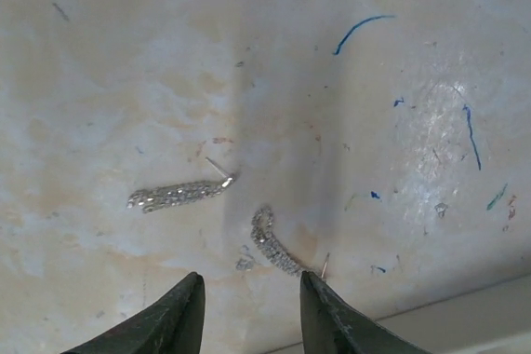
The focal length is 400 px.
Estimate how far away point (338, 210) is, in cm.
16.1
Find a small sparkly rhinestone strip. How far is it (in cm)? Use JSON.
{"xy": [283, 259], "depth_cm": 17.5}
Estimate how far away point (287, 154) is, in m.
0.153
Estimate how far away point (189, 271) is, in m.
0.186
